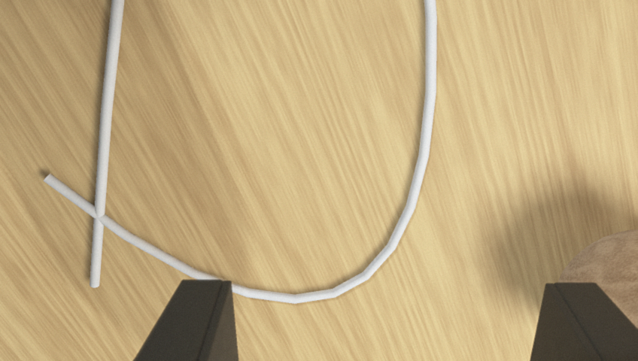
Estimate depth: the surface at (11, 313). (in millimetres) 231 mm
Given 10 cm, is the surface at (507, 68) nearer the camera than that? no
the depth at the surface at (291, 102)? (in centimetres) 19.4 cm
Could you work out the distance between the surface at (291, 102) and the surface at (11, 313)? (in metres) 0.155 m
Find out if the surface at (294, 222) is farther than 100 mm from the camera yes
